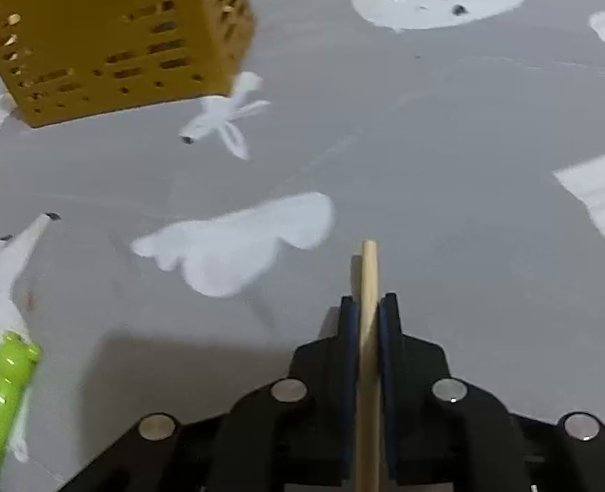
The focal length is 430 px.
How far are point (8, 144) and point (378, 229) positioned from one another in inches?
9.84

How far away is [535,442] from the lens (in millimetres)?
62

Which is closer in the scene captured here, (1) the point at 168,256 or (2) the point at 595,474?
(2) the point at 595,474

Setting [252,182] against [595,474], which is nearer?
[595,474]

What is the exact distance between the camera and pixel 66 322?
0.510 ft

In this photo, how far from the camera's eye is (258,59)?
0.720ft

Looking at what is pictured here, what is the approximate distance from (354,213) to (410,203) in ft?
0.068

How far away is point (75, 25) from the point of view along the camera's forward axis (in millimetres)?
178

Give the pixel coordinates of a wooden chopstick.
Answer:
(367, 364)

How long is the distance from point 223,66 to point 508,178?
0.474 feet

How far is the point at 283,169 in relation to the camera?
174 millimetres

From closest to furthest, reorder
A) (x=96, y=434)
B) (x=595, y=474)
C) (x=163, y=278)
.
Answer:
(x=595, y=474) < (x=96, y=434) < (x=163, y=278)

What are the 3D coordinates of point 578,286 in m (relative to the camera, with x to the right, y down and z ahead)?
(0.090, 0.016, 0.122)

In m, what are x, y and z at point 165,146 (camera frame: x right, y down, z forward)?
(-0.067, -0.046, 0.196)

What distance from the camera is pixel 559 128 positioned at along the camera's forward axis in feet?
0.514

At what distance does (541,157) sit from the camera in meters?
0.151

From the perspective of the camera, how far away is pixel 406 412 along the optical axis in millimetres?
71

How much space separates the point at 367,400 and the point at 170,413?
0.065 m
